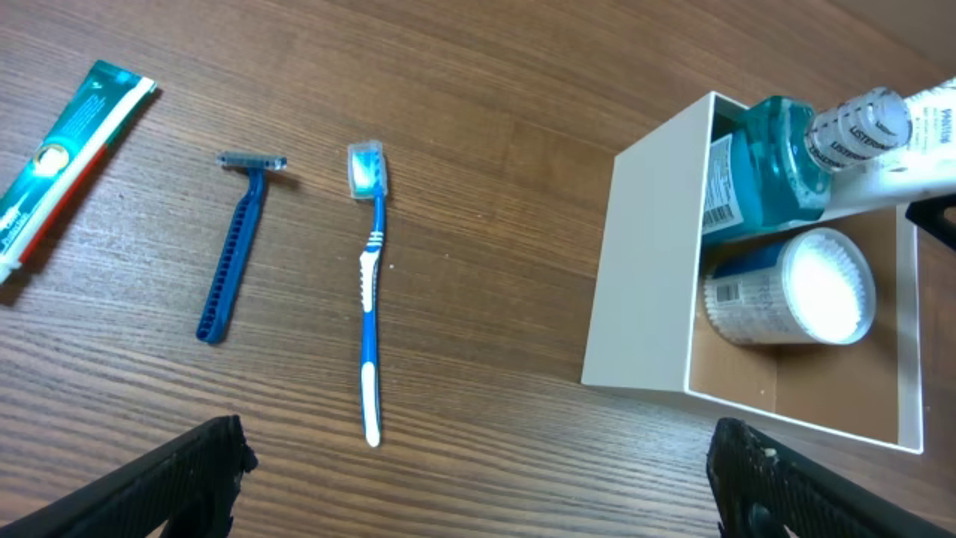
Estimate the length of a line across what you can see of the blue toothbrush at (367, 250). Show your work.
True size ≈ 18.5 cm
Opposite edges: (367, 142), (367, 443)
Size in pixels = 443 - 142 = 301 px
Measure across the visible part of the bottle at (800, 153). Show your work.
True size ≈ 6.9 cm
Opposite edges: (788, 97), (815, 218)
Size in pixels = √((815 - 788)² + (218 - 97)²) = 124 px
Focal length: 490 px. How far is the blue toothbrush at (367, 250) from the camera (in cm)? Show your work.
Distance from the camera = focal length · true size / size in pixels = 490 · 18.5 / 301 = 30.1 cm
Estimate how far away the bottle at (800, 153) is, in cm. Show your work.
Distance from the camera = focal length · true size / size in pixels = 490 · 6.9 / 124 = 27.3 cm
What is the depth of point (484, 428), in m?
0.313
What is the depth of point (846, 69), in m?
0.510
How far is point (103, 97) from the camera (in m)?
0.268
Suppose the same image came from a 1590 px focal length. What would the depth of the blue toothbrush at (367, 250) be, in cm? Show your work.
Distance from the camera = focal length · true size / size in pixels = 1590 · 18.5 / 301 = 97.7 cm
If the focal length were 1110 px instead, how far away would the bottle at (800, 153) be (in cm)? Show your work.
Distance from the camera = focal length · true size / size in pixels = 1110 · 6.9 / 124 = 61.8 cm
